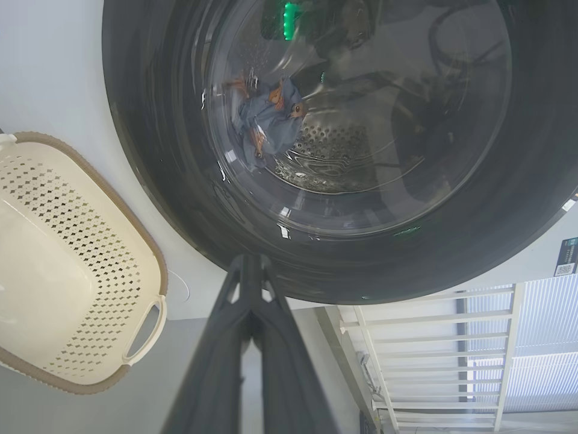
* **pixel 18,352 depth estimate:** 347 mm
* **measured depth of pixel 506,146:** 288 mm
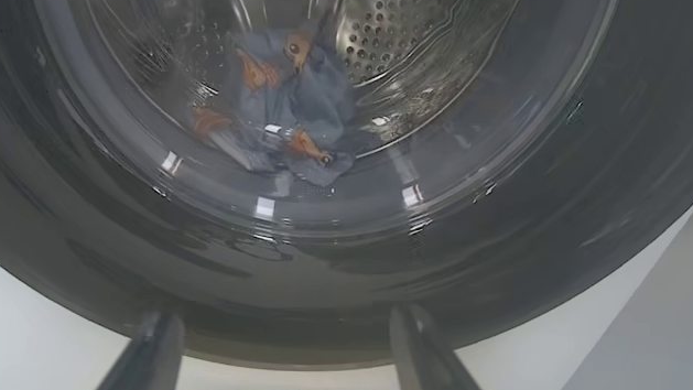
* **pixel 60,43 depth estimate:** 274 mm
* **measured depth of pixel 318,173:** 400 mm
